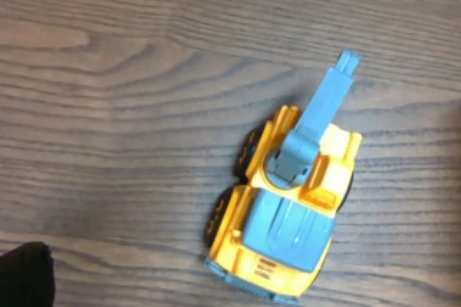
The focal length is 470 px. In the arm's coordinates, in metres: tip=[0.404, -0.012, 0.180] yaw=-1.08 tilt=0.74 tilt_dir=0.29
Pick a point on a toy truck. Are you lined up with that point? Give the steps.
Toy truck: at (273, 217)
Spot straight below the gripper: (227, 244)
Error right in the picture: about 0.018 m
Error up in the picture: about 0.013 m
Picture right, in the arm's axes = (cos(yaw), sin(yaw)) = (cos(-1.08), sin(-1.08)) = (0.471, -0.882)
Picture up, in the arm's axes = (-sin(yaw), cos(yaw)) = (0.882, 0.471)
Move = error right * picture right + error up * picture up = 0.018 * (0.471, -0.882) + 0.013 * (0.882, 0.471) = (0.020, -0.010) m
Goal = tip + move = (0.404, -0.012) + (0.020, -0.010) = (0.424, -0.022) m
Distance to move = sqrt(0.020^2 + (-0.010)^2) = 0.022 m
Lined up (within 0.02 m)? 0.022 >= 0.02, so no
